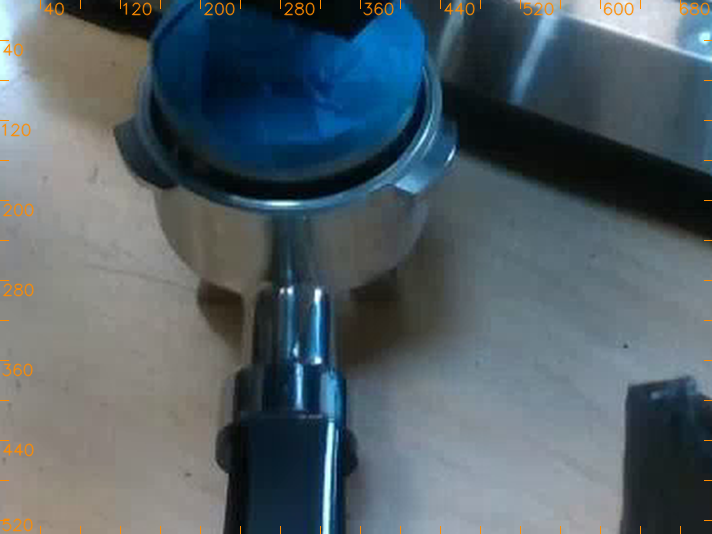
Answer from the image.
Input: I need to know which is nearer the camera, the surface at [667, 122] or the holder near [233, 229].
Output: The holder near [233, 229] is in front.
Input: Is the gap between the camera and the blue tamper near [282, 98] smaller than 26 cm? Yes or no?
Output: yes
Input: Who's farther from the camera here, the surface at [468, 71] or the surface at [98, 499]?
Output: The surface at [468, 71] is further away.
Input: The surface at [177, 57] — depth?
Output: That's 21.5 cm.
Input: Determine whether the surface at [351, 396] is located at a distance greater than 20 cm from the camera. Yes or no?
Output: yes
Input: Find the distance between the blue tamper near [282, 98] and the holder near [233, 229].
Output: My estimate is 2.7 cm.
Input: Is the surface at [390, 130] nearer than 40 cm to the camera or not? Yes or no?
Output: yes
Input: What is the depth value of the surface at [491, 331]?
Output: Depth: 27.2 cm.
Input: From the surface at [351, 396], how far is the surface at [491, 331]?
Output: Approximately 3.7 cm.
